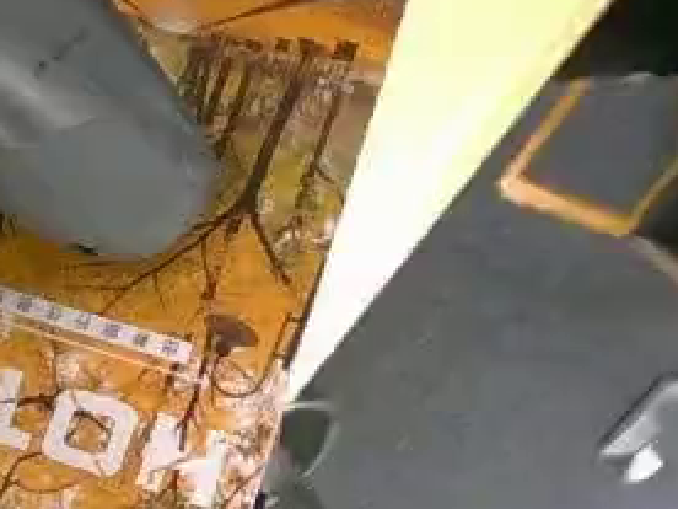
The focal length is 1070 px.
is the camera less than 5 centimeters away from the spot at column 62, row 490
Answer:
No
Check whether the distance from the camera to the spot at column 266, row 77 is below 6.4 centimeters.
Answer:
No
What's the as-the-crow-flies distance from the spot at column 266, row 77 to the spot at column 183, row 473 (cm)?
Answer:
4.5 centimeters
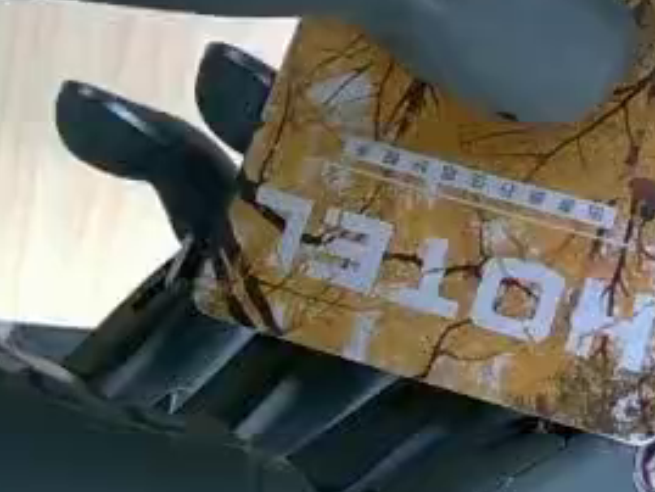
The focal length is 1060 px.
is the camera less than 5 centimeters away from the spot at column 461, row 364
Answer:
No
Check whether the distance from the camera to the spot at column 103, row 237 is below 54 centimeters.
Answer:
Yes
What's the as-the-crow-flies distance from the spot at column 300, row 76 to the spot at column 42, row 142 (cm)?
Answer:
14.4 centimeters
